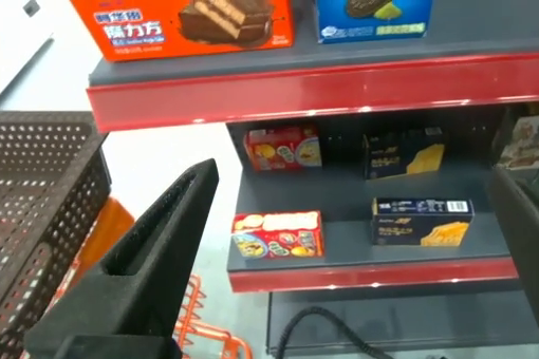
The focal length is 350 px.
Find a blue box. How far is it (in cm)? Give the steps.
Location: (341, 27)
Opposite edges: (317, 21), (428, 21)
Span in pixels = 428 - 317 = 111 px
Physical span: about 9.5 cm
Distance from the camera = focal length * physical span / span in pixels = 350 * 9.5 / 111 = 30.0 cm
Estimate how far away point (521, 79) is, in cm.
29.3
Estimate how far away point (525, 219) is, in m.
0.104
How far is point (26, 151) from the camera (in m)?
0.434
